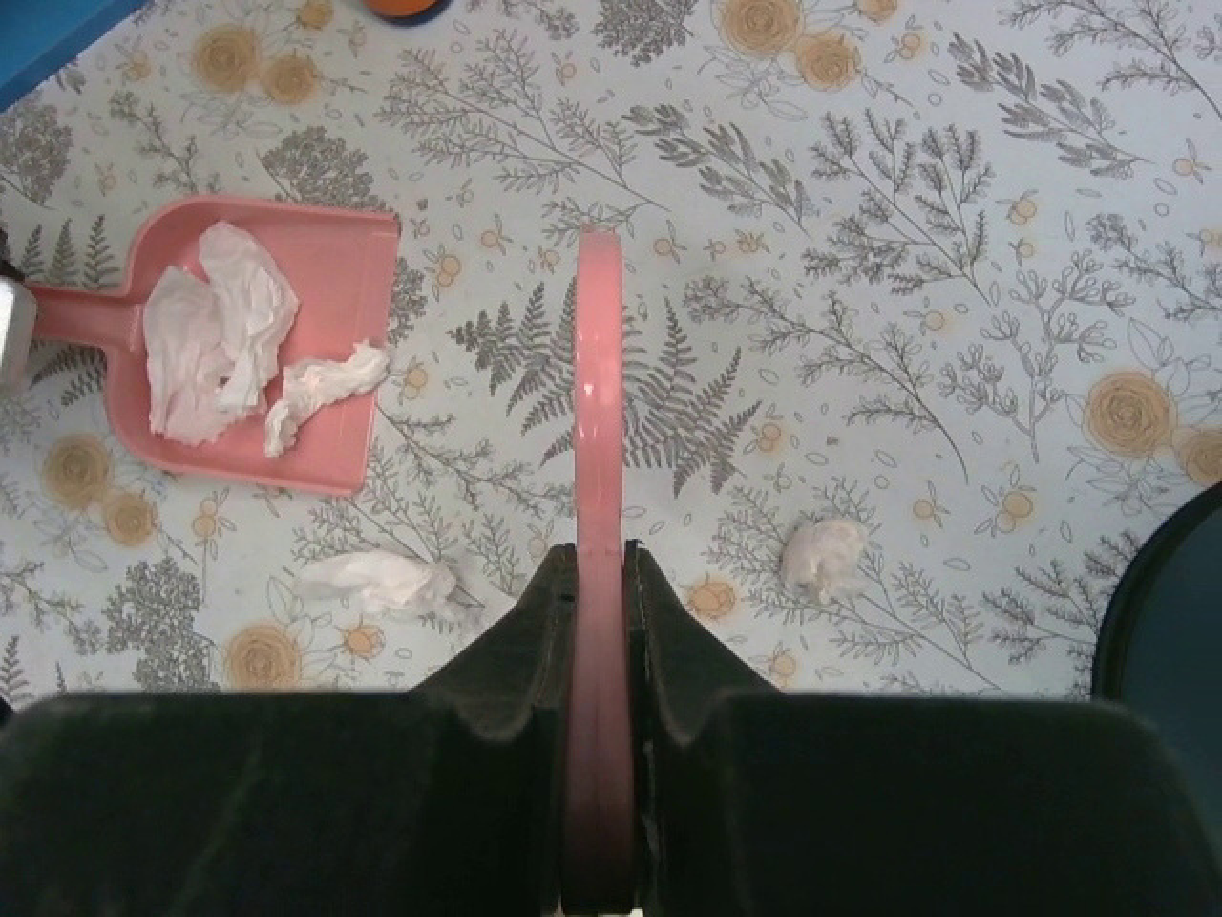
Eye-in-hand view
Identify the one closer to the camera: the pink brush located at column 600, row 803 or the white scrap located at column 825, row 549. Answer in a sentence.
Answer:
That's the pink brush.
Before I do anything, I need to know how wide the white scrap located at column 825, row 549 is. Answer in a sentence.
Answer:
That'd be about 3.3 cm.
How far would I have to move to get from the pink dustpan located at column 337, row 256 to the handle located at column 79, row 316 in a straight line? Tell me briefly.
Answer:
About 13.6 cm, straight-line.
